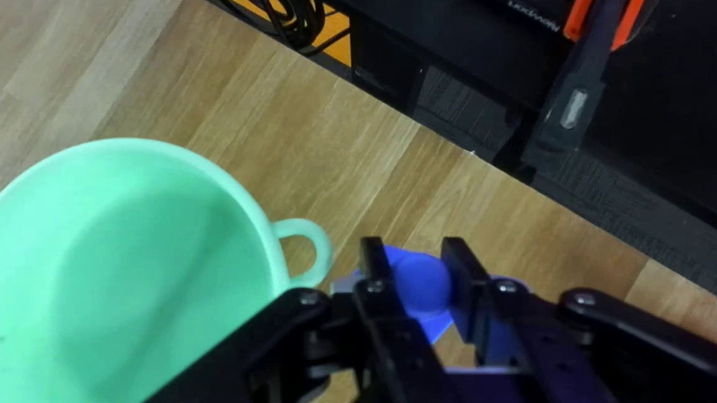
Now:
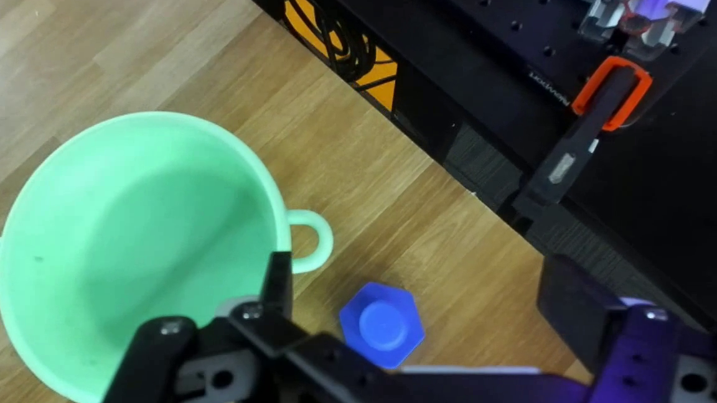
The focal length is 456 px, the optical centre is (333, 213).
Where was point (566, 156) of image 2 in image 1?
[577, 94]
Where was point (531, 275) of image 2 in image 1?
[553, 229]
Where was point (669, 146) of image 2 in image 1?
[677, 54]
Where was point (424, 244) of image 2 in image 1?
[430, 221]
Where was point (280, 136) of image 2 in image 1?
[242, 134]
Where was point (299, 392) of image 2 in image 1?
on the gripper
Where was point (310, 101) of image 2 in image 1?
[267, 86]
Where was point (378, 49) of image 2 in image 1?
[326, 5]
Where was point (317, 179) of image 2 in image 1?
[296, 174]
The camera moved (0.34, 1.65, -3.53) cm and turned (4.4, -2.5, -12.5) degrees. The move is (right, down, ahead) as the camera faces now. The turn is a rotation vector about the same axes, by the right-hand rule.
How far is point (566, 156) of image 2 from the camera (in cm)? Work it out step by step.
Same point in image 1: (577, 94)
Lens distortion: small
Without the rotation = (577, 94) rotated by (-4.4, 2.5, 12.5) degrees = (616, 186)
Shift in x = 616 - 566 = 50 px
Pixels from centre = 616 - 333 = 283 px
Depth = (focal length × move right - pixels from centre × move ahead) / shift = (456 × 0.34 - 283 × (-3.53)) / 50 = (155.04 - (-998.99)) / 50 = 1154.03 / 50 = 23.1 cm
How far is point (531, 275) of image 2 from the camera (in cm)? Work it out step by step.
Same point in image 1: (553, 229)
Lens distortion: small
Without the rotation = (553, 229) rotated by (-4.4, 2.5, 12.5) degrees = (567, 316)
Shift in y = 316 - 275 = 41 px
Pixels from centre = 316 - 213 = 103 px
Depth = (focal length × move down - pixels from centre × move ahead) / shift = (456 × 1.65 - 103 × (-3.53)) / 41 = (752.4 - (-363.59)) / 41 = 1115.99 / 41 = 27.2 cm
